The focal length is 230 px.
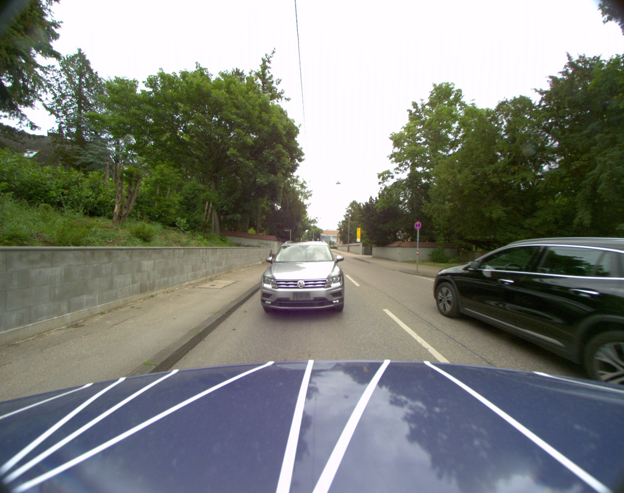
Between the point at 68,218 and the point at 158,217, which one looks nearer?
the point at 68,218

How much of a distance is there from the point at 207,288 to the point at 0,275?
191 inches

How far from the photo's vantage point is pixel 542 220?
439 inches

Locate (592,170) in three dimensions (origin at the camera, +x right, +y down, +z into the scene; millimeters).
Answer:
(11702, -3146, 9448)

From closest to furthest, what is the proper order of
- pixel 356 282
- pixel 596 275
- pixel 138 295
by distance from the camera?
pixel 596 275 → pixel 138 295 → pixel 356 282

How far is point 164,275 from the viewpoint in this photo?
6.00 meters

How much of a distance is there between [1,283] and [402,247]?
911 inches

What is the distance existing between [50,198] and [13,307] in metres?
5.14

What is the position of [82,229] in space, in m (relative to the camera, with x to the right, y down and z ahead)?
(-6.26, -0.46, 6.13)

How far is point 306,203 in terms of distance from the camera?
37.5 metres

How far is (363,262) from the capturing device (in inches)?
867

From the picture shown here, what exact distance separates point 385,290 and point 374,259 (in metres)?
18.1

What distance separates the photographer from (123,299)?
468cm

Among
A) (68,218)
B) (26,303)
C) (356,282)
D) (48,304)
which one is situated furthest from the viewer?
(356,282)

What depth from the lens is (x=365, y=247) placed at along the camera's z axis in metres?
41.4

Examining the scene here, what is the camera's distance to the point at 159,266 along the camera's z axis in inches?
227

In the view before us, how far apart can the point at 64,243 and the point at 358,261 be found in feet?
71.9

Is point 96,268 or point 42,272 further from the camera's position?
point 96,268

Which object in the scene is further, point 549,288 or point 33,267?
point 33,267

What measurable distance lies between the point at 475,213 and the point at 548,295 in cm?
1319

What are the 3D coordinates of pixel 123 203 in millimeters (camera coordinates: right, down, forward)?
(-6363, -1451, 7607)

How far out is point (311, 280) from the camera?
4.38m

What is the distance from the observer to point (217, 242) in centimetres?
1462
